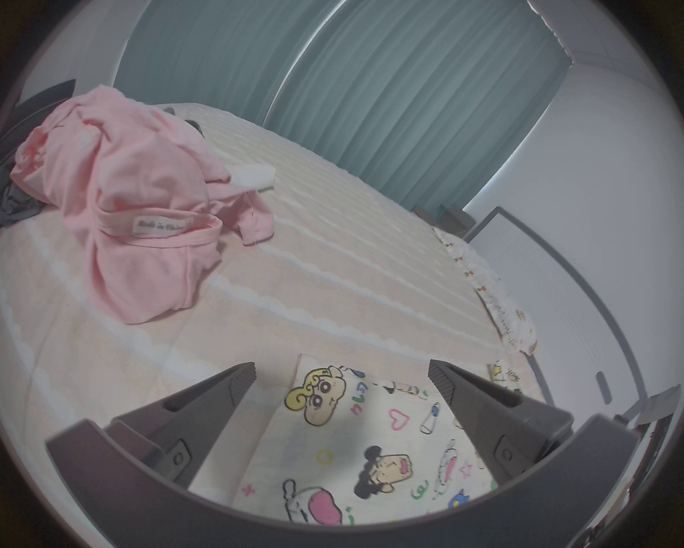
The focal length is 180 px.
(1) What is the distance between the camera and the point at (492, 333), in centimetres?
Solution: ~46.5 centimetres
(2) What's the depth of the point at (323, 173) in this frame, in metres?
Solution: ~0.631 metres
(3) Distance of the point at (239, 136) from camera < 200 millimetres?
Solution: no
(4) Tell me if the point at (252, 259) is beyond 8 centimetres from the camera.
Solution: yes
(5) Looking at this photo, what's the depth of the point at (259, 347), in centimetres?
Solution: ~13.3 centimetres
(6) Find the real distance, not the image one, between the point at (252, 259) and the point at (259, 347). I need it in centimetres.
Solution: ~9.9 centimetres
